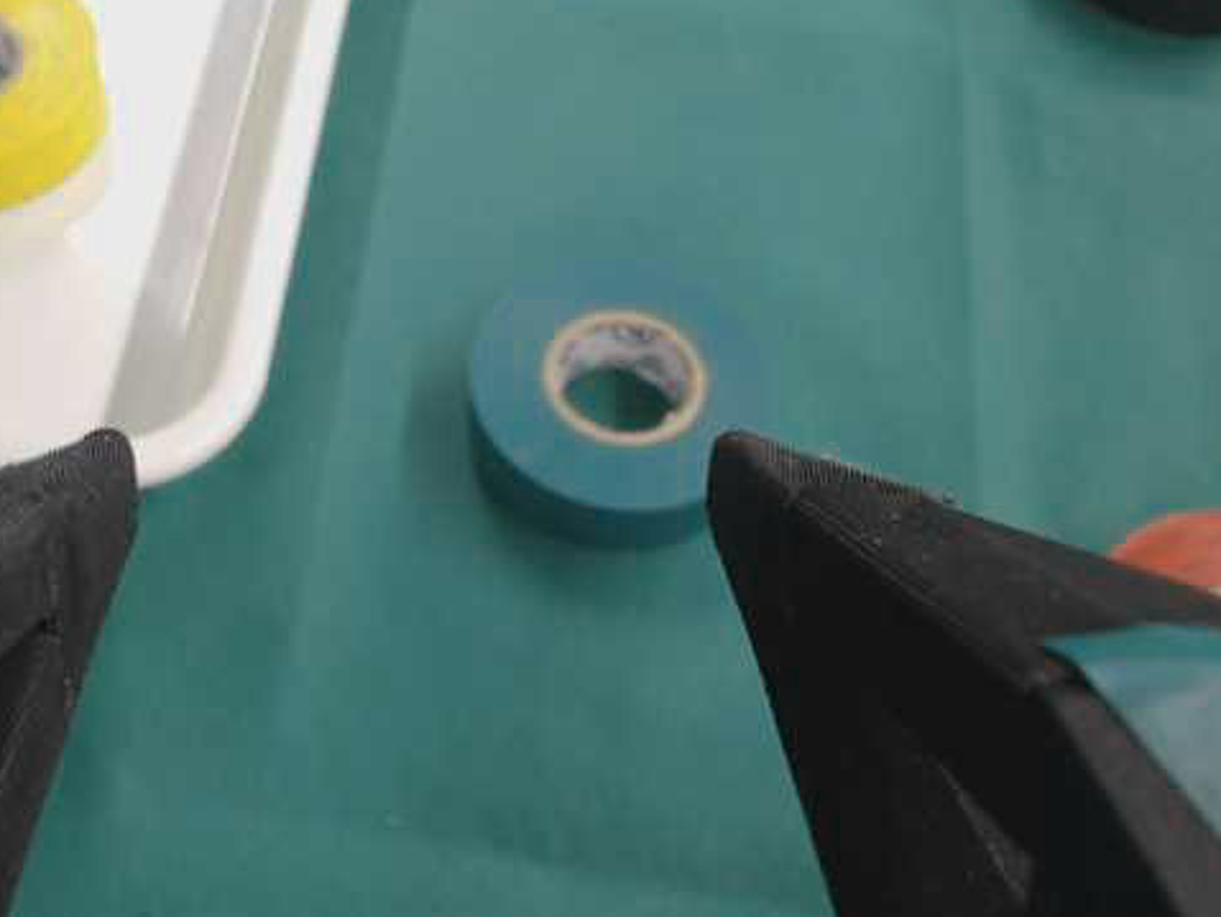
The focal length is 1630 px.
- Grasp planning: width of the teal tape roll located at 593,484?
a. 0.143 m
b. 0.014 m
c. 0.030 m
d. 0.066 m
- d. 0.066 m
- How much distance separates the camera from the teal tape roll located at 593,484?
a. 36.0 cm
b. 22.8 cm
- a. 36.0 cm
